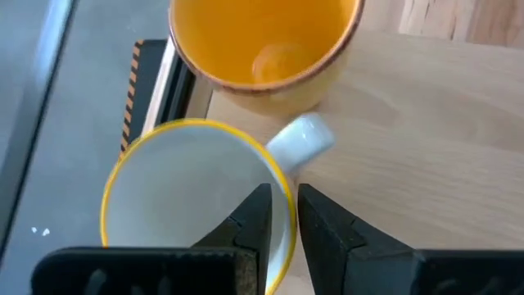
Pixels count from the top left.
the yellow-rimmed white mug at pixel (190, 170) separation from fingertips (inches): 2
Euclidean distance to the white handle at pixel (309, 142) from fingertips (inches): 1
